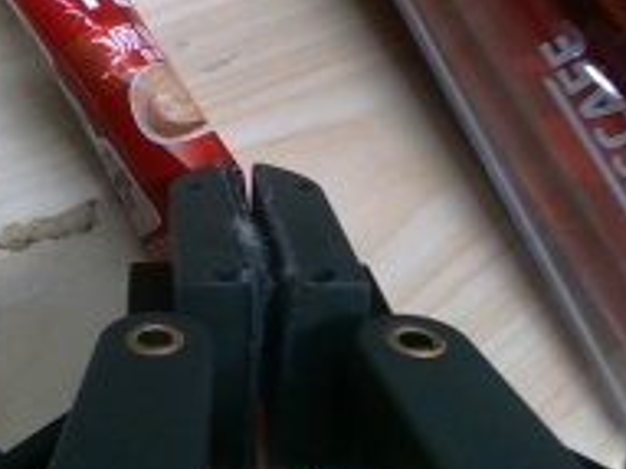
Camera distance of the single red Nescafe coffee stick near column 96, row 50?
93 millimetres

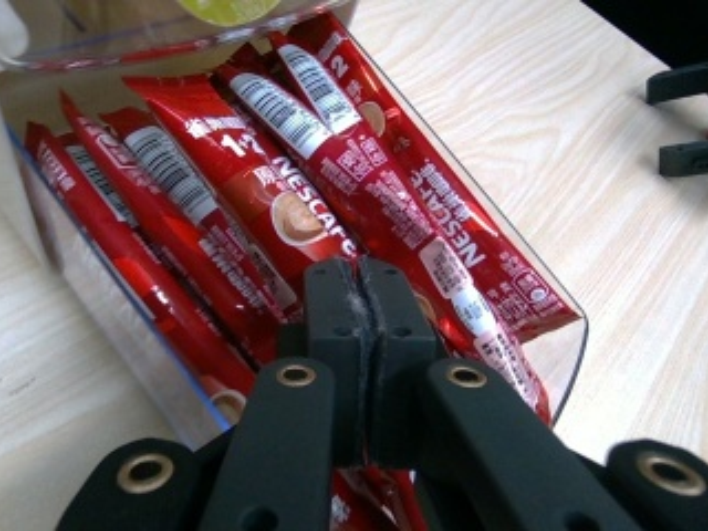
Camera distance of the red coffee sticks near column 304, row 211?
124 millimetres

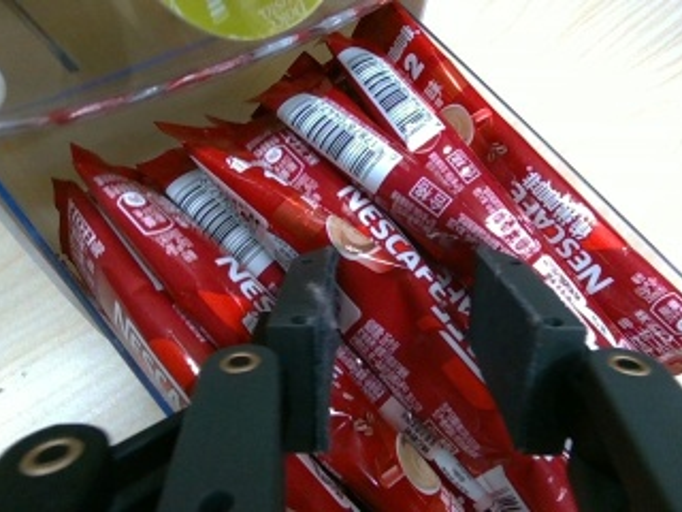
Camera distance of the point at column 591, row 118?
257 millimetres

